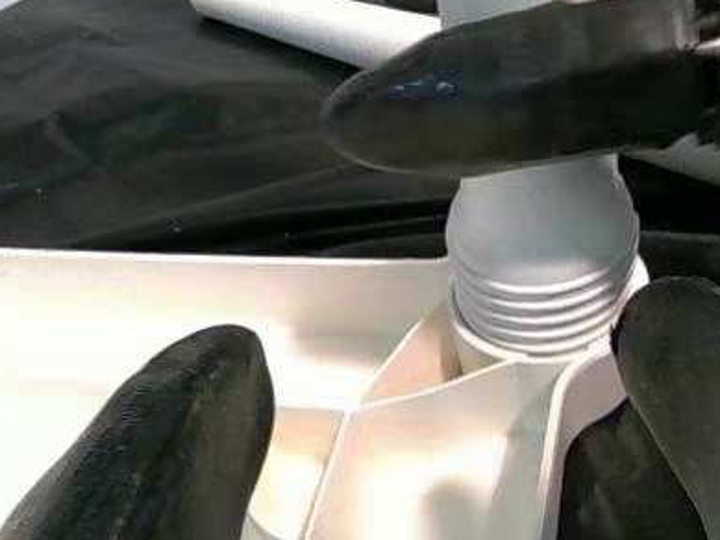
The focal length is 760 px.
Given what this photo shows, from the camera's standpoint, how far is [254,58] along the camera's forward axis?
378 mm

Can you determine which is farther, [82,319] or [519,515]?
[82,319]

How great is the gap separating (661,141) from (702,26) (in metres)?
0.020

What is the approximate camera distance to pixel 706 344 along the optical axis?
0.269ft

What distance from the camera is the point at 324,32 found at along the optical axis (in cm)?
34.4

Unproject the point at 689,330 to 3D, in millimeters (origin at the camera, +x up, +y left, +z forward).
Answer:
(-7, -38, 86)

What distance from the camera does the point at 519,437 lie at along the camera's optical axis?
0.193 meters

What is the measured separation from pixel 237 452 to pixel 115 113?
0.324 m

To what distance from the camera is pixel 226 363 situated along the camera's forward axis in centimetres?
8.9

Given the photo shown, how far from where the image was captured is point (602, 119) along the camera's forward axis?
0.125 meters

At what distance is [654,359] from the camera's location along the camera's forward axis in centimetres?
9.5

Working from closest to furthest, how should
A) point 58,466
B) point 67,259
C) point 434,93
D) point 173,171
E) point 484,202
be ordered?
point 58,466, point 434,93, point 484,202, point 67,259, point 173,171

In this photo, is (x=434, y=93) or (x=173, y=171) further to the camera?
(x=173, y=171)

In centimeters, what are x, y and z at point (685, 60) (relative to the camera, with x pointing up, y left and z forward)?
(3.4, -5.2, 11.8)

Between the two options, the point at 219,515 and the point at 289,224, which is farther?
the point at 289,224

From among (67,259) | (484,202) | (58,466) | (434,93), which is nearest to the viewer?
(58,466)

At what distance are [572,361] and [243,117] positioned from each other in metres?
0.214

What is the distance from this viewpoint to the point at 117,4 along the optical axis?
0.459 meters

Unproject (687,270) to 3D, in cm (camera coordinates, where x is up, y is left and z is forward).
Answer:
(0.0, -10.1, 23.0)

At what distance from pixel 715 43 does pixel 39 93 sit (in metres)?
0.367

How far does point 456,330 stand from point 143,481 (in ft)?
0.447

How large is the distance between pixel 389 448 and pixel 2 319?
0.157 m

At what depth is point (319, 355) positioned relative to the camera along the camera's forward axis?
0.758 feet
